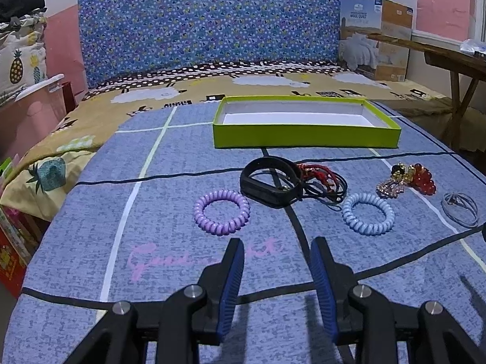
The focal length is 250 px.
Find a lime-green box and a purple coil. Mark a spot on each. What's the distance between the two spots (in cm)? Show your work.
Lime-green box: at (318, 113), depth ≈ 46.0 cm
Purple coil: at (207, 224), depth ≈ 19.8 cm
Offset in the image plane ≈ 21.9 cm
Depth offset = 46.0 - 19.8 = 26.2 cm
Distance = √(offset in the image plane² + depth offset²) = √(21.9² + 26.2²) = 34.1 cm
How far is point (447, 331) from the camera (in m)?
0.051
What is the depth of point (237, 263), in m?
0.102
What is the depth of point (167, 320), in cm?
6.0
